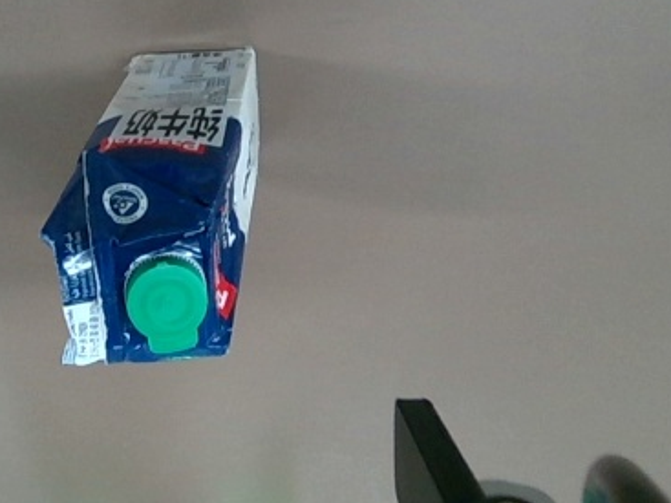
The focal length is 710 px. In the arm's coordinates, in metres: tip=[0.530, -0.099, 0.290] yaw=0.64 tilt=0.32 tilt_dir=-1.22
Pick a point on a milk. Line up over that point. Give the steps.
Milk: pixel (163, 233)
Where the gripper would land: (240, 130)
Error right in the image ≈ -0.024 m
Error up in the image ≈ -0.013 m
Image right, in the arm's axes = (cos(yaw), sin(yaw)) = (cos(0.64), sin(0.64)) = (0.802, 0.597)
Image up, in the arm's axes = (-sin(yaw), cos(yaw)) = (-0.597, 0.802)
Move = error right × image right + error up × image up = -0.024 × (0.802, 0.597) + (-0.013) × (-0.597, 0.802) = (-0.011, -0.025) m
New position = tip + move = (0.530, -0.099) + (-0.011, -0.025) = (0.519, -0.124) m
Length of the move = √((-0.011)² + (-0.025)²) = 0.027 m
Lined up before the move (within 0.02 m)? 0.027 ≥ 0.02, so no
